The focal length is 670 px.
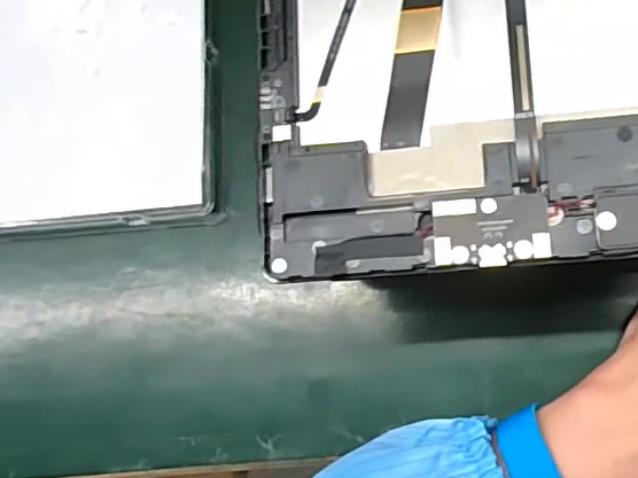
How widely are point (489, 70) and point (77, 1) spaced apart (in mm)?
263

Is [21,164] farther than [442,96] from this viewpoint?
Yes

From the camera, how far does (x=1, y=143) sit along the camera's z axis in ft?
1.285

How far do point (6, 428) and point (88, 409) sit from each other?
0.154ft

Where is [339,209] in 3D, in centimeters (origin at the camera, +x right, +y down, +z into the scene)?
(0.8, -1.0, 21.7)

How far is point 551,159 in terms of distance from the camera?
19.7cm

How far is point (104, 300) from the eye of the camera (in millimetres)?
365

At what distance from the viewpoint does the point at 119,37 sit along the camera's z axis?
1.256 ft

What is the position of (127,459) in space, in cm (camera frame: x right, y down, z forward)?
(-8.6, 10.5, 34.3)

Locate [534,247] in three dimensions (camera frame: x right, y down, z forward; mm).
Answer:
(66, 2, 194)

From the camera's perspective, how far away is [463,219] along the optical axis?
0.665 ft

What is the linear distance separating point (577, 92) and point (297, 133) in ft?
0.304

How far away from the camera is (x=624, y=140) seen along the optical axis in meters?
0.190

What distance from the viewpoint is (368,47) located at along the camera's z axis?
22.6 cm

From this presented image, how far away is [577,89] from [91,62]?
0.273 m

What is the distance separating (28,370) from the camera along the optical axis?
37.0 cm

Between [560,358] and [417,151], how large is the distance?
13.2cm

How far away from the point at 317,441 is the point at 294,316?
0.197ft

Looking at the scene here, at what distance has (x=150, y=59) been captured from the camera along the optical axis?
0.378m
